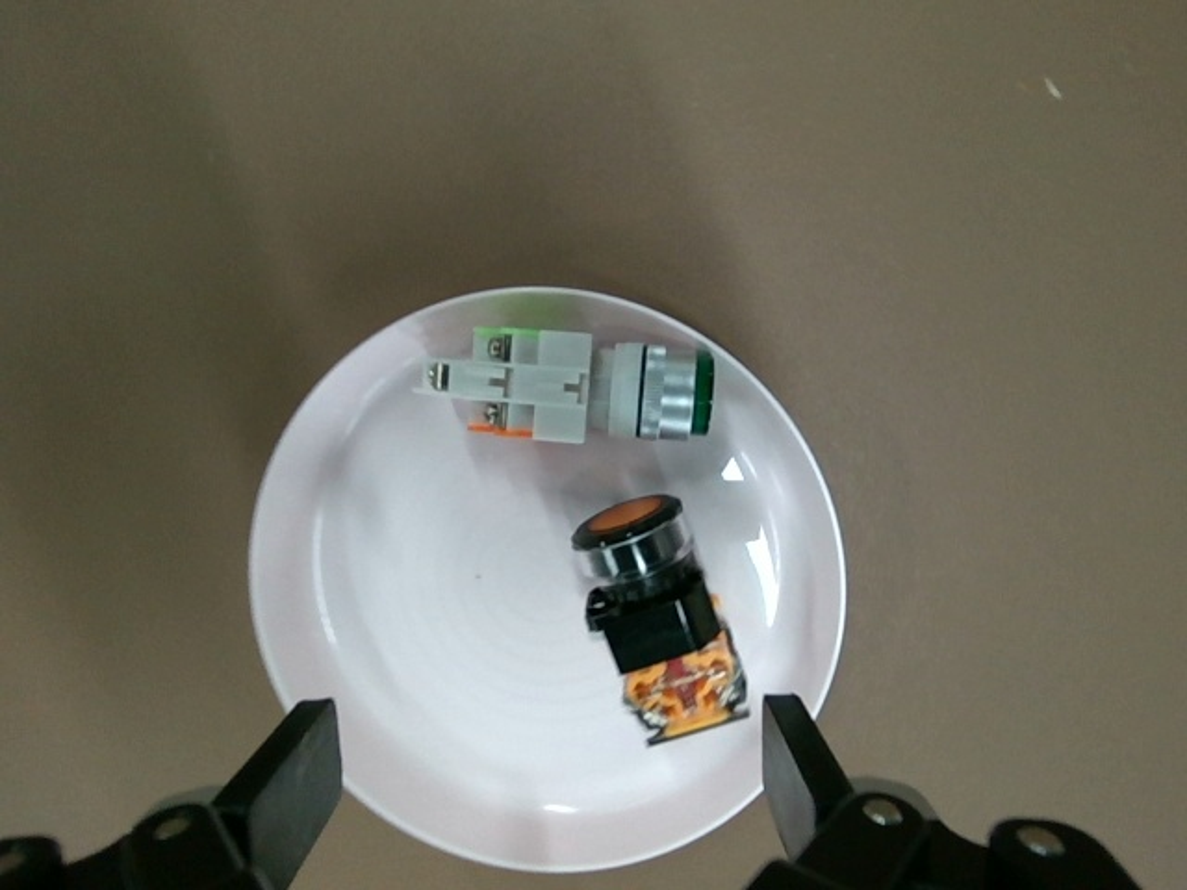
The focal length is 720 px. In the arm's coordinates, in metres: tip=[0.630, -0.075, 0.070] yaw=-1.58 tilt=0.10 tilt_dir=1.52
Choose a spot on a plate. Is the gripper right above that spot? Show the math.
Plate: pixel (418, 588)
Where the gripper would land: (584, 606)
Offset right in the image ≈ -0.056 m
Offset up in the image ≈ 0.005 m
Image right, in the arm's axes = (cos(yaw), sin(yaw)) = (cos(-1.58), sin(-1.58)) = (-0.009, -1.000)
Image up, in the arm's axes = (-sin(yaw), cos(yaw)) = (1.000, -0.009)
Move = offset right * image right + offset up * image up = -0.056 * (-0.009, -1.000) + 0.005 * (1.000, -0.009) = (0.006, 0.056) m
New position = tip + move = (0.630, -0.075) + (0.006, 0.056) = (0.636, -0.019) m
Length of the move = sqrt(0.006^2 + 0.056^2) = 0.056 m
Lined up (within 0.02 m)? 0.056 >= 0.02, so no
